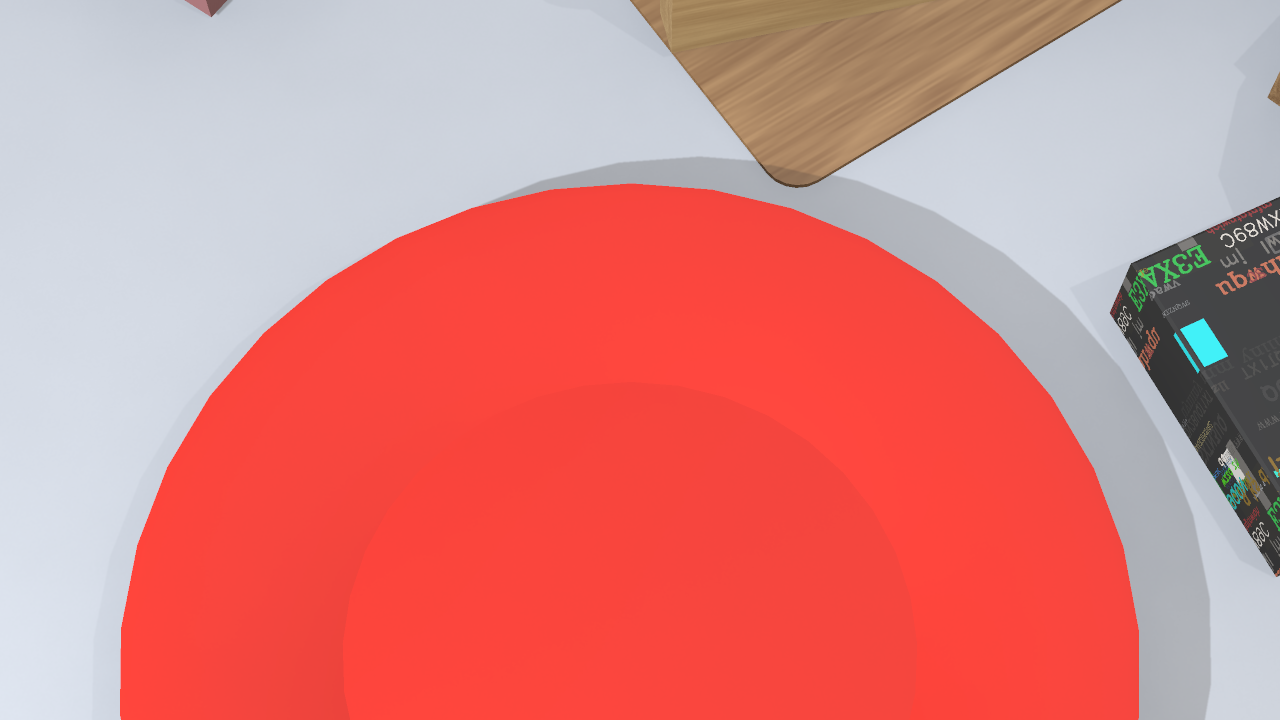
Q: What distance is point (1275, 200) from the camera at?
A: 0.58 metres
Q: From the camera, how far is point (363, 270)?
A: 0.59 metres
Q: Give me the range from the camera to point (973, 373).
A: 0.58 metres
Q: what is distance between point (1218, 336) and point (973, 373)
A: 0.06 metres
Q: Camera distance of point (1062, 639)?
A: 0.55 metres
